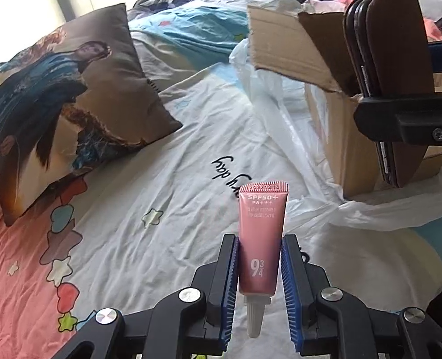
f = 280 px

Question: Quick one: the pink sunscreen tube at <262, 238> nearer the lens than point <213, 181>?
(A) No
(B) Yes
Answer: (B) Yes

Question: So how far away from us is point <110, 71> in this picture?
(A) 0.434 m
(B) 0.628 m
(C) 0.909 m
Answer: (A) 0.434 m

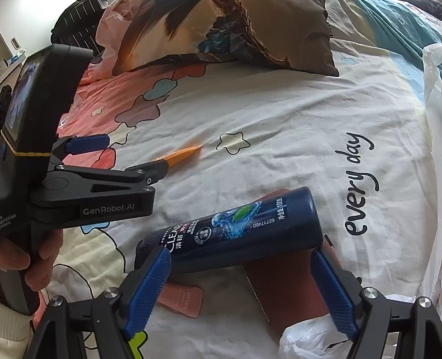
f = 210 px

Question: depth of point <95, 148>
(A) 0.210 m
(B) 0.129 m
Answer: (A) 0.210 m

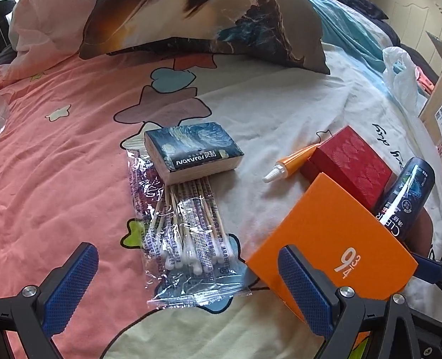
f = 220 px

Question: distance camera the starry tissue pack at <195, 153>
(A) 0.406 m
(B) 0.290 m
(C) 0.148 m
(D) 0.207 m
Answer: (C) 0.148 m

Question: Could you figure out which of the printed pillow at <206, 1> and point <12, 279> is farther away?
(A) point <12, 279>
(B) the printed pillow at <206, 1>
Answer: (B) the printed pillow at <206, 1>

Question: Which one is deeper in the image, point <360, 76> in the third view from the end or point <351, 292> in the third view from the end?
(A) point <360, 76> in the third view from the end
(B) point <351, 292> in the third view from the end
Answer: (B) point <351, 292> in the third view from the end

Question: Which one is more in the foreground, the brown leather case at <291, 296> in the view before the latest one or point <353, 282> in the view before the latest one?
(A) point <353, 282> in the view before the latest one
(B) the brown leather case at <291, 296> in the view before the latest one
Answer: (A) point <353, 282> in the view before the latest one

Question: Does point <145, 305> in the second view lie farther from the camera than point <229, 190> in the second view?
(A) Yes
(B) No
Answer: (B) No

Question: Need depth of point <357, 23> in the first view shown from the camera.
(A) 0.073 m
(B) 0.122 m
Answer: (A) 0.073 m

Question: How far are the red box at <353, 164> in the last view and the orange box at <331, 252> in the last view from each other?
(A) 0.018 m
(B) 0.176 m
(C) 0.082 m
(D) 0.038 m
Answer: (C) 0.082 m

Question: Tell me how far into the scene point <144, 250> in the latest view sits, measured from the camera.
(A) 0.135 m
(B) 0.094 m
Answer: (A) 0.135 m

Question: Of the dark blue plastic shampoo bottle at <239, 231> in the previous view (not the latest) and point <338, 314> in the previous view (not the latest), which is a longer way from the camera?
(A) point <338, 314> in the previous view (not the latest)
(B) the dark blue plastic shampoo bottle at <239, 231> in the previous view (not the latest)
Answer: (B) the dark blue plastic shampoo bottle at <239, 231> in the previous view (not the latest)

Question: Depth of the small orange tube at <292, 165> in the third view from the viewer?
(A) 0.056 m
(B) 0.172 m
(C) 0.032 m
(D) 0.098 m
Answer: (B) 0.172 m

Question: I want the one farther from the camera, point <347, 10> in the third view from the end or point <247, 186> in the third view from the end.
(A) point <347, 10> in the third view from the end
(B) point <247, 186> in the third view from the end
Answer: (B) point <247, 186> in the third view from the end

